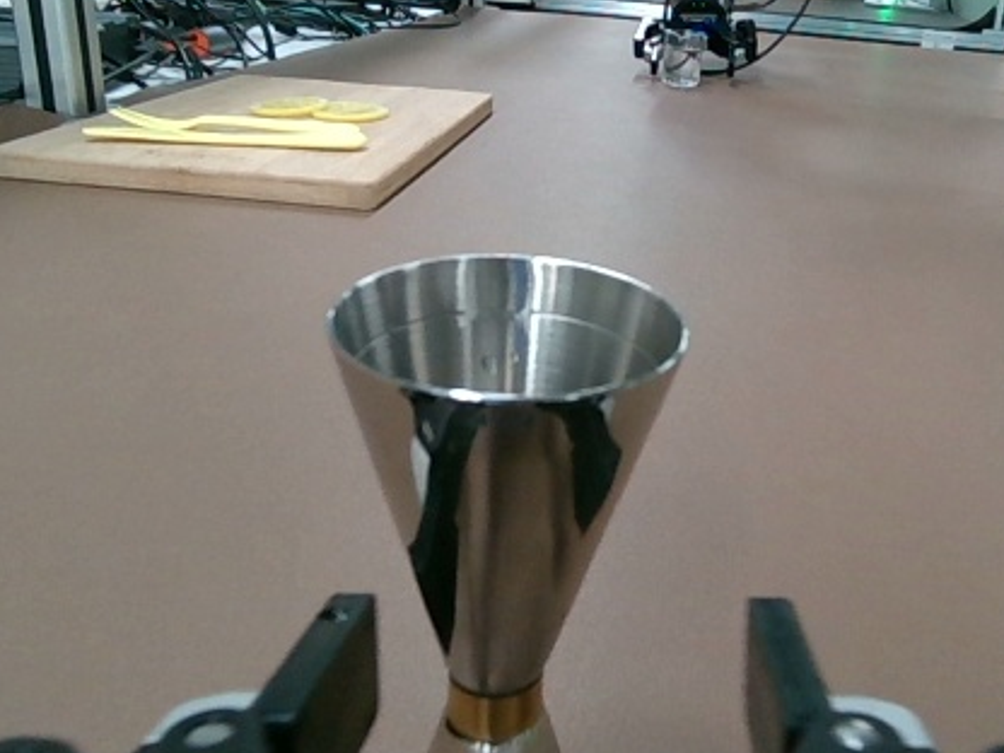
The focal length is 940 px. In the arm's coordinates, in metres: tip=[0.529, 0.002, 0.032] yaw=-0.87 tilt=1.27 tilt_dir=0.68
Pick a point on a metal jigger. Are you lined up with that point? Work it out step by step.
Metal jigger: pixel (464, 423)
Going straight down, the gripper lands at: (563, 635)
Offset right in the picture ≈ -0.010 m
Offset up in the picture ≈ -0.037 m, after correcting for the viewing angle (in raw pixels, the point is above the landing spot)
Picture right, in the arm's axes = (cos(yaw), sin(yaw)) = (cos(-0.87), sin(-0.87)) = (0.645, -0.764)
Picture up, in the arm's axes = (-sin(yaw), cos(yaw)) = (0.764, 0.645)
Move = offset right × picture right + offset up × picture up = -0.010 × (0.645, -0.764) + (-0.037) × (0.764, 0.645) = (-0.035, -0.016) m
Goal = tip + move = (0.529, 0.002) + (-0.035, -0.016) = (0.494, -0.014) m
Length of the move = √((-0.035)² + (-0.016)²) = 0.038 m
Lined up (within 0.02 m)? 0.038 ≥ 0.02, so no
